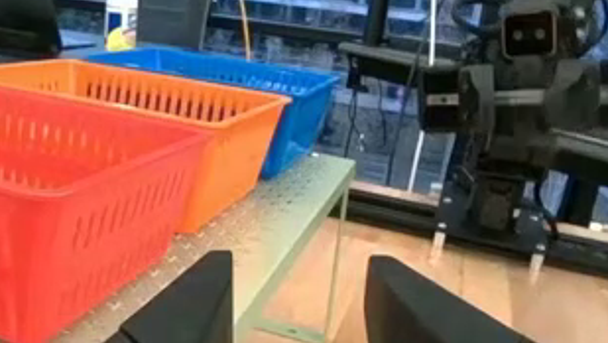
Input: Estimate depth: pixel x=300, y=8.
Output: 2787mm, roughly.
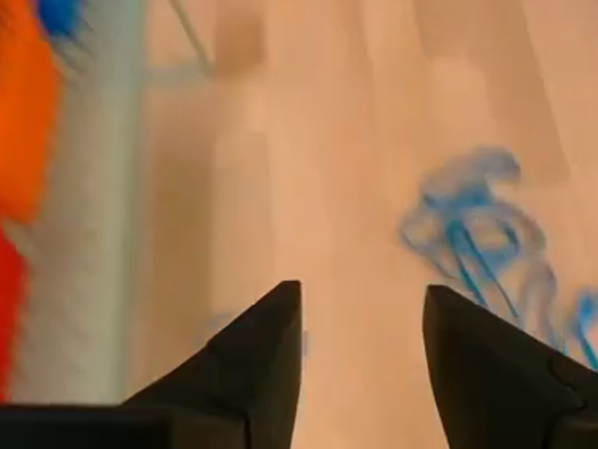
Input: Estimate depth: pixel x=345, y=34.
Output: 461mm, roughly.
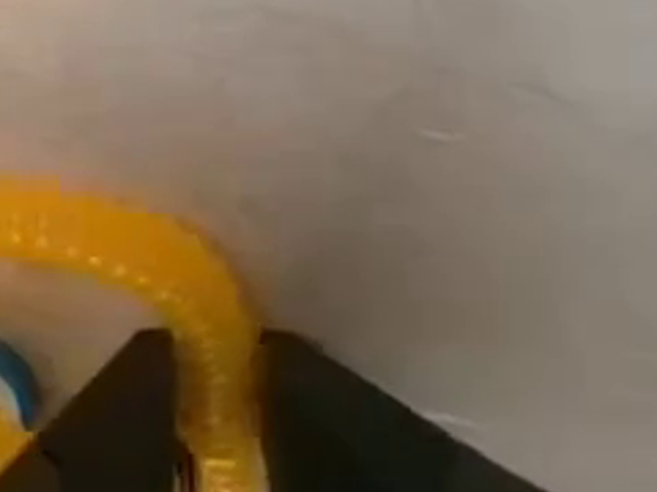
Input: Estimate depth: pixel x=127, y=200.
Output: 104mm, roughly.
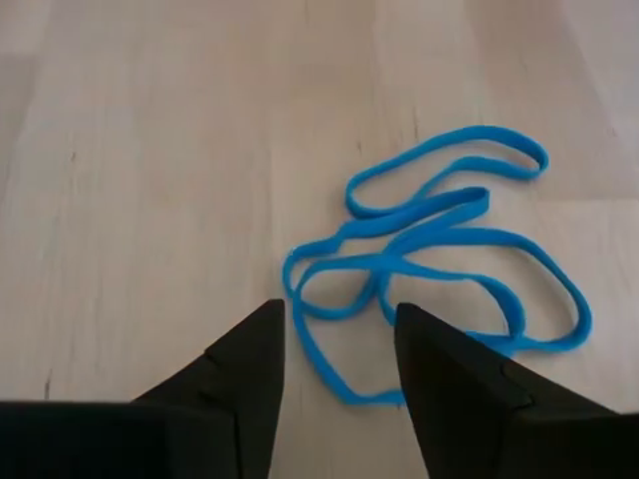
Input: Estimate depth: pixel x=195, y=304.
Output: 133mm, roughly.
